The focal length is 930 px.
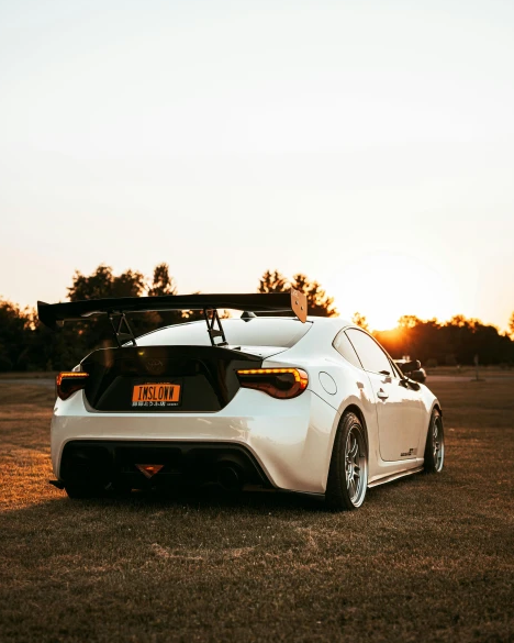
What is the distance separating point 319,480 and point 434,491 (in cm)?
202

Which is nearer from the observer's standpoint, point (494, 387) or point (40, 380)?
point (494, 387)

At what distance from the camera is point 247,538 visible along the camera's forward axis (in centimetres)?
570

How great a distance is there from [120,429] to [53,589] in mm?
2175

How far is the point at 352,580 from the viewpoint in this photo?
4.56 meters

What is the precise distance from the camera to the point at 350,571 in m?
4.79

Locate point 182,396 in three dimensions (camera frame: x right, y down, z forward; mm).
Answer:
(-515, 519, 6439)

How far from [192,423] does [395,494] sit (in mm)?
2459

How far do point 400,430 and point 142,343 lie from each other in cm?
261

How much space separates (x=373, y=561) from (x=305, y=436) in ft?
4.49

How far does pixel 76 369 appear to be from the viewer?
23.0ft

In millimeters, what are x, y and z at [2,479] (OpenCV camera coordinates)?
(-2418, 1505, 8820)

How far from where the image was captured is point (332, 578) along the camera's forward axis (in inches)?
182

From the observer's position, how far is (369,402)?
7.39 meters

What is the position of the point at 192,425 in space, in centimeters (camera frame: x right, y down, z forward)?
(-44, 71, 631)

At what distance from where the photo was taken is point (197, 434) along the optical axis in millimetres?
6279

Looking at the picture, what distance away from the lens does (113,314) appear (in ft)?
22.6

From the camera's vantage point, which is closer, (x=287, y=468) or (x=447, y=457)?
(x=287, y=468)

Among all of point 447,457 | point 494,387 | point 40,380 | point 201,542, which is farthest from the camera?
point 40,380

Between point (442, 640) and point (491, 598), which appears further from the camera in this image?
point (491, 598)

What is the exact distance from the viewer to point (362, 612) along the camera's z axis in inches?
156

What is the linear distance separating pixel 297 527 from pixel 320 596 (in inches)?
72.3

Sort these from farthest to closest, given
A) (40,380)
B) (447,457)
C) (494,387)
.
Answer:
(40,380) > (494,387) > (447,457)
